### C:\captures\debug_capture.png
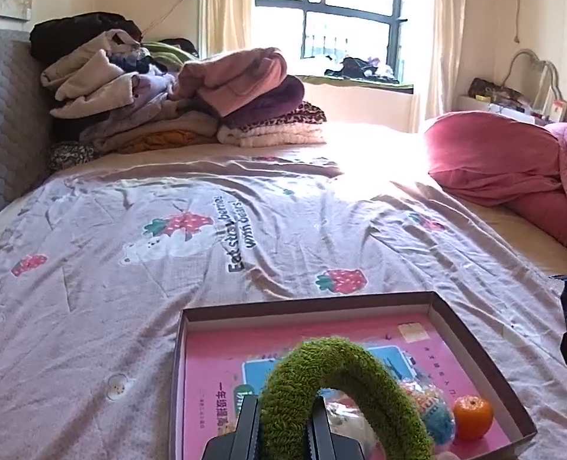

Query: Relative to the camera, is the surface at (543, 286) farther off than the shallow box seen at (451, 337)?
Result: yes
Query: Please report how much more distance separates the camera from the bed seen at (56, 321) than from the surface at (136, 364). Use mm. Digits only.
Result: 54
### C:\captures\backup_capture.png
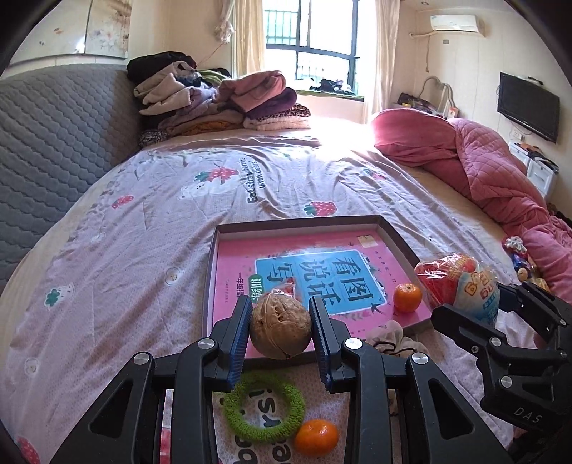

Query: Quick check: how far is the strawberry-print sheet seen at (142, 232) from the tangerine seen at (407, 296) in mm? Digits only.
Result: 452
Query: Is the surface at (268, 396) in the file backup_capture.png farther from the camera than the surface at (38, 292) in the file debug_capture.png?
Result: no
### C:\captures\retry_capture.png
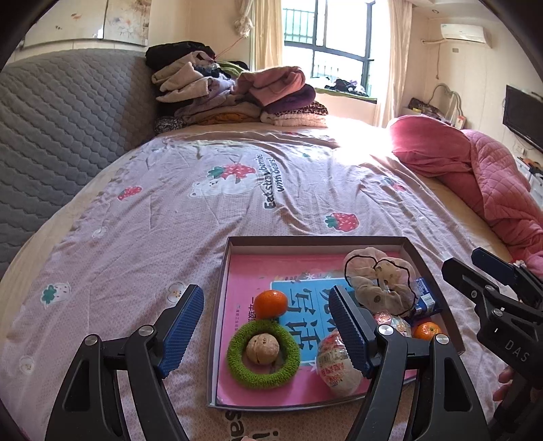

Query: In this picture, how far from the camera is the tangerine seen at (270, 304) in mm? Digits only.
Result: 214
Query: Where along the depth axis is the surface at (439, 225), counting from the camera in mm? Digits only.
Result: 388
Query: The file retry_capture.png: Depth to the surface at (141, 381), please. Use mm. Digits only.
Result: 45
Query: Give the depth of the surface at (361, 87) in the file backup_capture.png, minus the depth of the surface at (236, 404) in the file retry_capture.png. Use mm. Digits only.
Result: 2361
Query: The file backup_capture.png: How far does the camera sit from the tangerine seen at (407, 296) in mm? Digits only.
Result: 240
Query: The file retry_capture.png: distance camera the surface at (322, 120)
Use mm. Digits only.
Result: 1042
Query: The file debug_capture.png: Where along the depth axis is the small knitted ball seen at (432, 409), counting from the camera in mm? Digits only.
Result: 234
